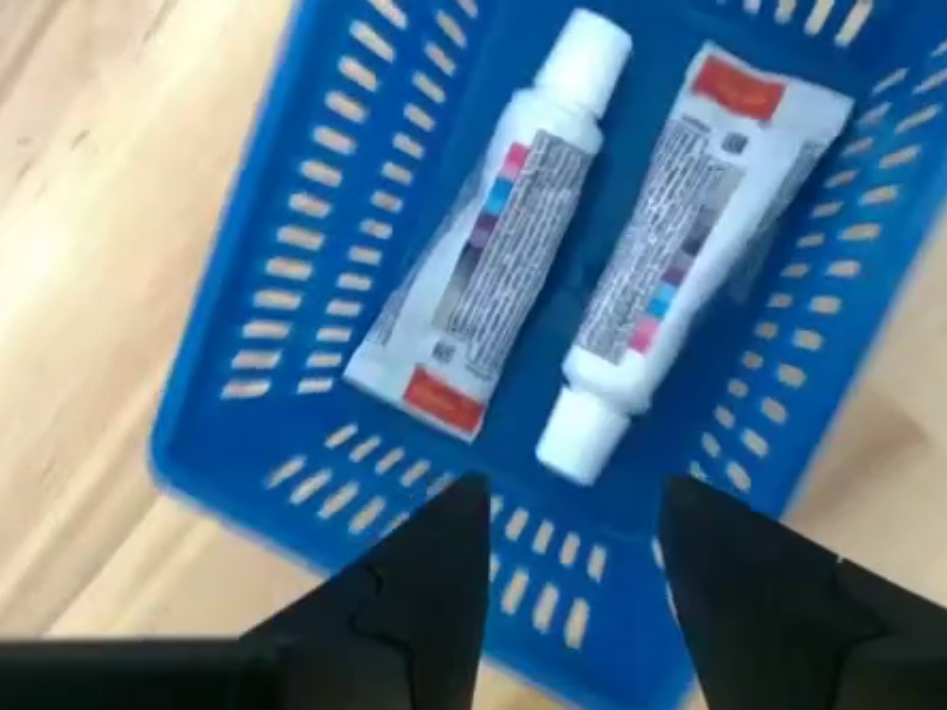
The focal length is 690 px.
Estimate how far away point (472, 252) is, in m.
0.16
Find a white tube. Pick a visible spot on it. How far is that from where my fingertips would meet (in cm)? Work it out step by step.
Where the fingertips would meet: pixel (581, 511), depth ≈ 11.0 cm
White tube: pixel (756, 124), depth ≈ 15.0 cm
Forward = object depth - fingertip depth = 15.0 - 11.0 = 4.0 cm
Right of the fingertips ≈ 4.2 cm
Down from the fingertips ≈ -7.7 cm
Straight-line distance = √(forward² + right² + down²) = √(4.0² + 4.2² + (-7.7)²) = 9.6 cm
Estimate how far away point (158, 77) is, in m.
0.19
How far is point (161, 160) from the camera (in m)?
0.19
